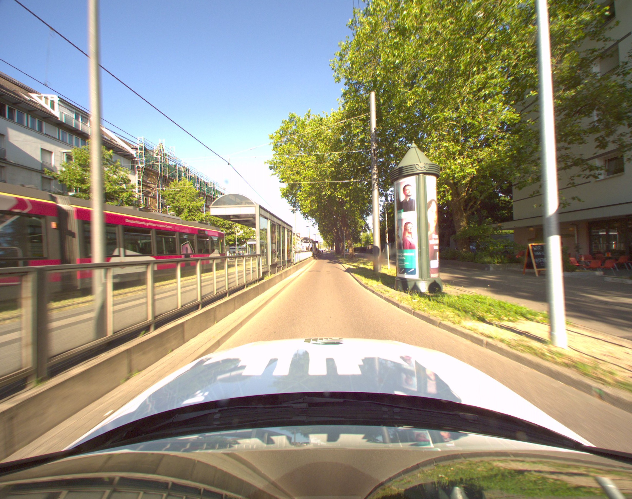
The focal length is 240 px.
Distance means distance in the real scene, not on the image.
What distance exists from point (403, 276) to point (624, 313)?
15.8 ft

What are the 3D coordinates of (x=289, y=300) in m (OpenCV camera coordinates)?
(-0.96, 1.63, 7.40)

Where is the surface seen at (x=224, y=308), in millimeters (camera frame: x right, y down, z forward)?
(-2058, 1289, 5089)

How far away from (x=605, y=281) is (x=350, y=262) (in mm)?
19451

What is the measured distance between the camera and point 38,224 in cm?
674

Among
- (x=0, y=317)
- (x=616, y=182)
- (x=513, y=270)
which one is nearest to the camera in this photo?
(x=0, y=317)

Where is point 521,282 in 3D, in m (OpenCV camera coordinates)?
(7.31, 1.24, 8.60)

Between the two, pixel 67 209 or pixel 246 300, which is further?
pixel 67 209

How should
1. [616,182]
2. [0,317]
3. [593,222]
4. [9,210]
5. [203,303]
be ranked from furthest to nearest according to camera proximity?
[593,222]
[616,182]
[9,210]
[0,317]
[203,303]

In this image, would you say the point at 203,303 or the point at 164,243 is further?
the point at 164,243

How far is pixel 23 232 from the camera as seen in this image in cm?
638

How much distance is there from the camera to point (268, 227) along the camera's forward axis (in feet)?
32.8

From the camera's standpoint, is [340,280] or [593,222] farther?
[593,222]

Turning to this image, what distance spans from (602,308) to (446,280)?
500cm

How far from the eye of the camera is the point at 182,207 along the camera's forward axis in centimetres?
3624

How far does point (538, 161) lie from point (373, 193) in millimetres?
11979

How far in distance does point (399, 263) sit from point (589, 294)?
4.92 metres

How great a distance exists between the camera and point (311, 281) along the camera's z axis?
39.5ft

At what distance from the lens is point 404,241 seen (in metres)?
8.29

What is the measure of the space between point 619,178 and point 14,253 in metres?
24.9

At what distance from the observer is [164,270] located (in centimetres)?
1180

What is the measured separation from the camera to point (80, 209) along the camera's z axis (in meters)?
7.98

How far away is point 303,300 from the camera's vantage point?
24.0 feet
